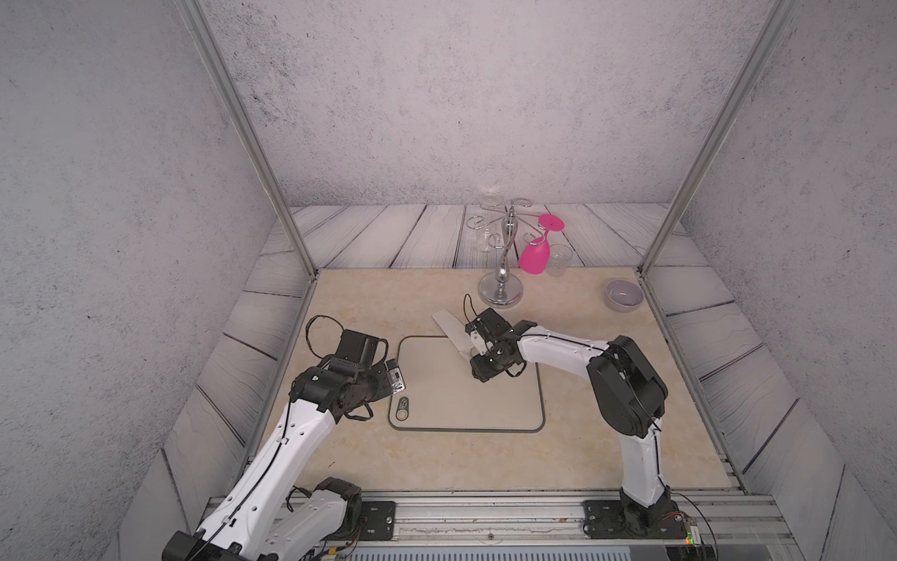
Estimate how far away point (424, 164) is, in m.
0.989
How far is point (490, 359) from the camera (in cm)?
83.2
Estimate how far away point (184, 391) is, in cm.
70.0
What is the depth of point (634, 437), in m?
0.543
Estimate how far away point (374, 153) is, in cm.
96.1
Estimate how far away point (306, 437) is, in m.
0.471
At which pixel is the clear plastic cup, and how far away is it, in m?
(560, 254), 1.221 m
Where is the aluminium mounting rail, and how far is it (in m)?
(529, 517), 0.758 m
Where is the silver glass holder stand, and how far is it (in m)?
(515, 221), 0.961 m
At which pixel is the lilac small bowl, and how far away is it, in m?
(622, 295), 1.115 m
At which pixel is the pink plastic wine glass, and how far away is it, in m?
(534, 258), 1.050 m
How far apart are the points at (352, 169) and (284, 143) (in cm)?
18.0
